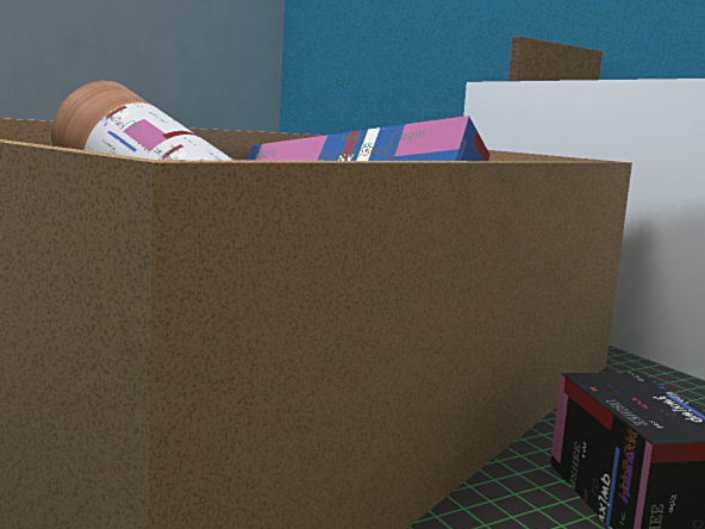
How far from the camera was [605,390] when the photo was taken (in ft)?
1.59

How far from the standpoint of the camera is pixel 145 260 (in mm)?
252

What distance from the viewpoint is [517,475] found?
511 millimetres

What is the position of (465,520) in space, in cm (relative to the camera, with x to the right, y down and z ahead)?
(7.1, 16.0, 45.0)

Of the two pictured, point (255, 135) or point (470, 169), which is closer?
point (470, 169)

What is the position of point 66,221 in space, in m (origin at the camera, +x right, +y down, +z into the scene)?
(-0.105, -0.016, 0.276)

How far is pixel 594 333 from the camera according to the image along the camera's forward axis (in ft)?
2.33

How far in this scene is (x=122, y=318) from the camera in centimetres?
26.3

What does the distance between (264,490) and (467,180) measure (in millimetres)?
213

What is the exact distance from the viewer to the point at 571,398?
500mm

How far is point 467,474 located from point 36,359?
12.13 inches

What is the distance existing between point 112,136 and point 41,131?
0.449ft

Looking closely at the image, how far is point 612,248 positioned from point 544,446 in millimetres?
247

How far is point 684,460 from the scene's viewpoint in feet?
1.34

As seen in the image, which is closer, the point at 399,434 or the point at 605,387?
the point at 399,434

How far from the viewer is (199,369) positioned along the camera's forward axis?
277mm
